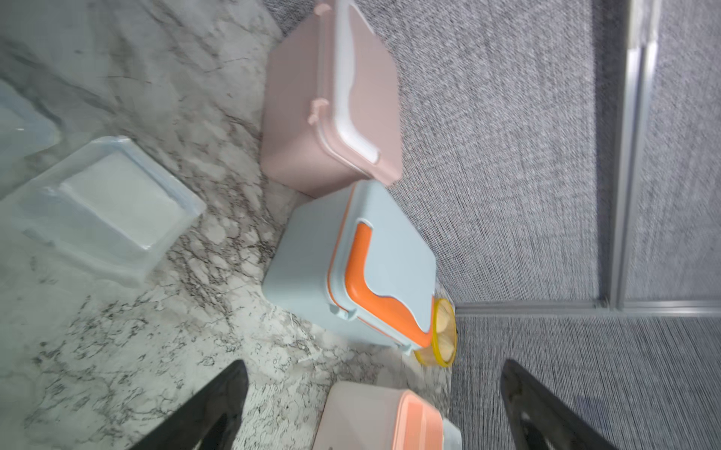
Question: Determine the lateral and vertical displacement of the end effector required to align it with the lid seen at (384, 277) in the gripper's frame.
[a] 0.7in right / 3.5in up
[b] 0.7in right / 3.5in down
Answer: b

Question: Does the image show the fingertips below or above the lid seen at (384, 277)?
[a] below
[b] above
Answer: a

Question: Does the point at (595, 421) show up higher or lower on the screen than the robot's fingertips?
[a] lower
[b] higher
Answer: a

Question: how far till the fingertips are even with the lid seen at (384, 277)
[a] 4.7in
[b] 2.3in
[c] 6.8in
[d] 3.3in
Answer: c

